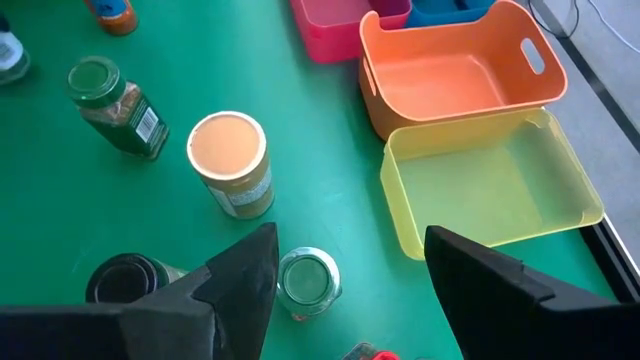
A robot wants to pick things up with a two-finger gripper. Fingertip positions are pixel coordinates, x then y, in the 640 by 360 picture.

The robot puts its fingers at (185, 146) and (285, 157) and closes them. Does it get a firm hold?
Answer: Yes

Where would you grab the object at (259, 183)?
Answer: [[185, 178], [278, 146]]

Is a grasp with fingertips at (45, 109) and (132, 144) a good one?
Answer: No

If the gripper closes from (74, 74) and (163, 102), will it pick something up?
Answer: Yes

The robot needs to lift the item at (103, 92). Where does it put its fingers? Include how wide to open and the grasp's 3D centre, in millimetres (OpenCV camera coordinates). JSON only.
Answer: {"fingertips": [[90, 140], [132, 67]], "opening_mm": 80, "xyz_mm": [-186, -71, 285]}

